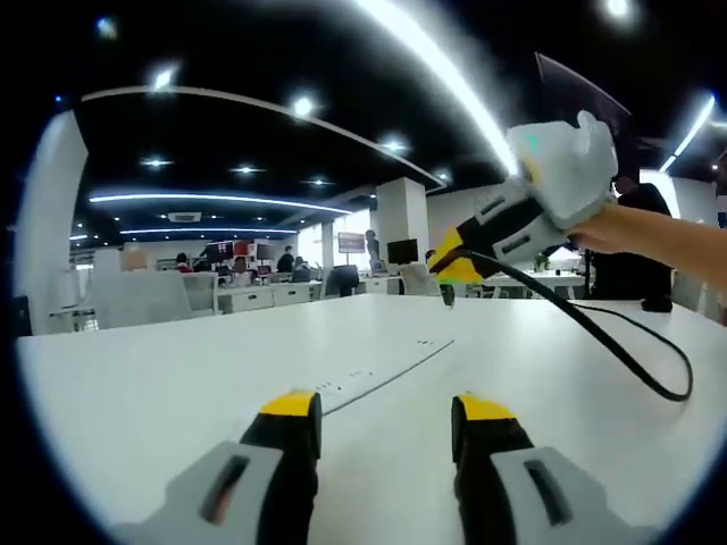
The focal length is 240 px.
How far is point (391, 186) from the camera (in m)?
4.358
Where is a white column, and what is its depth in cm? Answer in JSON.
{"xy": [400, 198], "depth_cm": 425.2}
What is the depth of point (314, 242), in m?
6.078
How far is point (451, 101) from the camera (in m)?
2.290
